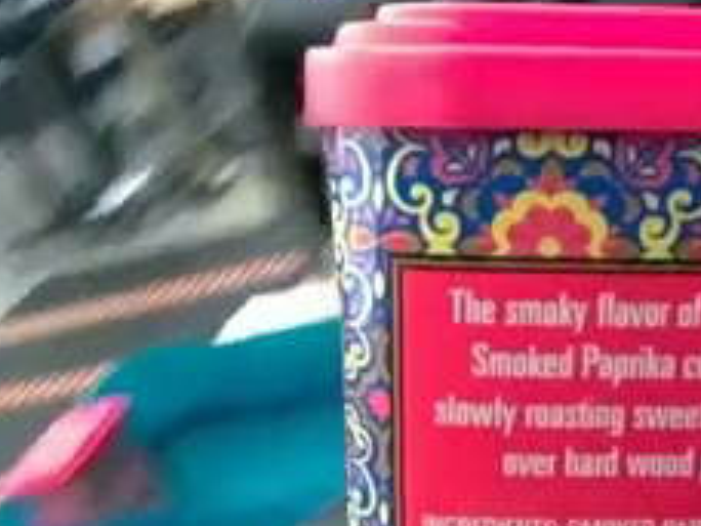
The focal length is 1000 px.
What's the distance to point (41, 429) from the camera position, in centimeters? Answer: 305.4 centimeters
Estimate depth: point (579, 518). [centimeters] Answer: 6.6 centimeters
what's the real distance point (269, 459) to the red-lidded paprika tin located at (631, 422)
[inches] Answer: 22.5 inches
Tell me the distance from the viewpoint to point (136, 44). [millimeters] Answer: 4614 millimeters
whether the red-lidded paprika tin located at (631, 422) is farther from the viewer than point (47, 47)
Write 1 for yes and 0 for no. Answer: 0
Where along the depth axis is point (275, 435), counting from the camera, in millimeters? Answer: 645 millimeters
